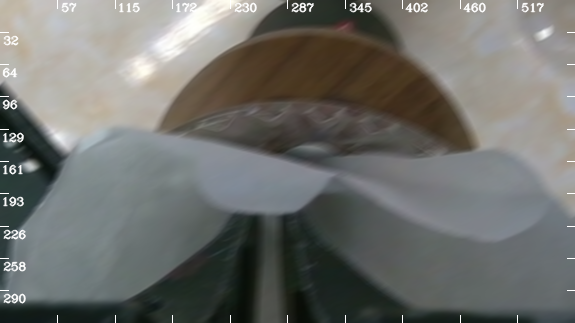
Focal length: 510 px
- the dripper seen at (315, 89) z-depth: 5.4 in
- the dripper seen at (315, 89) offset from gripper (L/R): 0.5 in to the right
